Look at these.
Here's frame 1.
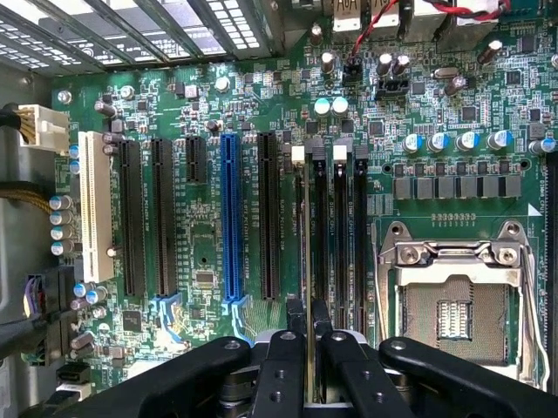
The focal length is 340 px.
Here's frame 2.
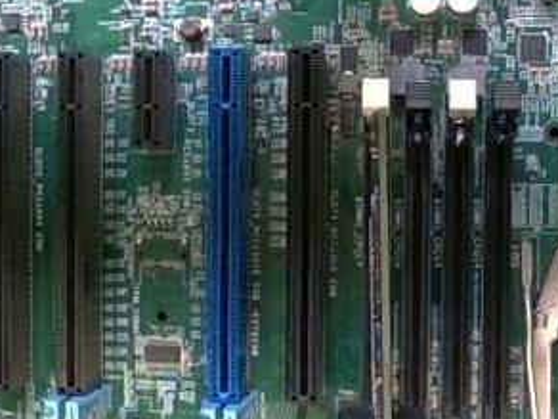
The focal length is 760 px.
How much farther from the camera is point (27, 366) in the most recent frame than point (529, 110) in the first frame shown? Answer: 3.8 centimetres
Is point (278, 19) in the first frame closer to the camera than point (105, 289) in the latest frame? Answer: yes
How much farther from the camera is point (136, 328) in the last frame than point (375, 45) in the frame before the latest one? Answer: 2.7 centimetres
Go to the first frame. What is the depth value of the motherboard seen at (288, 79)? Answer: around 18.7 centimetres
